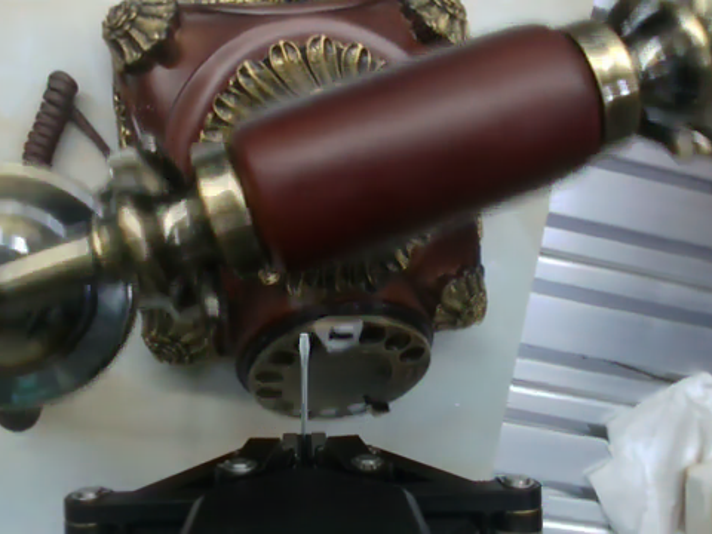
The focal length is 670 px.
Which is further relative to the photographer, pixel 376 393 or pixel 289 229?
pixel 376 393

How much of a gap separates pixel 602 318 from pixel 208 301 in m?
0.337

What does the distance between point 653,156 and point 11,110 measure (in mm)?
361

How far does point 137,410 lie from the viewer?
14.40 inches

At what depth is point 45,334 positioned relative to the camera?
14.2 centimetres

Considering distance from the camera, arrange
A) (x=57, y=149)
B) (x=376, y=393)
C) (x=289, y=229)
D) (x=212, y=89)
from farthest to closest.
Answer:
(x=57, y=149) > (x=376, y=393) > (x=212, y=89) > (x=289, y=229)

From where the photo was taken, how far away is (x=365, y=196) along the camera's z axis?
0.118 meters

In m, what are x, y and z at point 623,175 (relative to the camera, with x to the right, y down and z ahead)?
(0.157, -0.054, 0.406)

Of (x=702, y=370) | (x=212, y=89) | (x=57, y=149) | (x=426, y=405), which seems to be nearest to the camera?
(x=212, y=89)

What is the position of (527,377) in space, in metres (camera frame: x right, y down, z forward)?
(0.102, 0.066, 0.408)

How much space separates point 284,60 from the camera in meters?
0.257

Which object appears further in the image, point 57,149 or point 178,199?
point 57,149

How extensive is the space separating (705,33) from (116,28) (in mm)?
261

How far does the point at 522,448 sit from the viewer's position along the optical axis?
41.2cm

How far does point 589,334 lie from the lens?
1.354ft

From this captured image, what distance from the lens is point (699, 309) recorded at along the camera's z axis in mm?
425

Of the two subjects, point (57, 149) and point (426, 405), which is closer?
point (57, 149)

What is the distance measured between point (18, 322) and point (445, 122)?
95 mm

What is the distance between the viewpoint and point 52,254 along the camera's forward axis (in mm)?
121

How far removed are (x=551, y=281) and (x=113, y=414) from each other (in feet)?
0.860

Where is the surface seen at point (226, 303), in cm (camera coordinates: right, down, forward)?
(-6.0, 1.7, 30.7)

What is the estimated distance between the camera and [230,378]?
14.71 inches

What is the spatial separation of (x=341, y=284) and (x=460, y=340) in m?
0.150
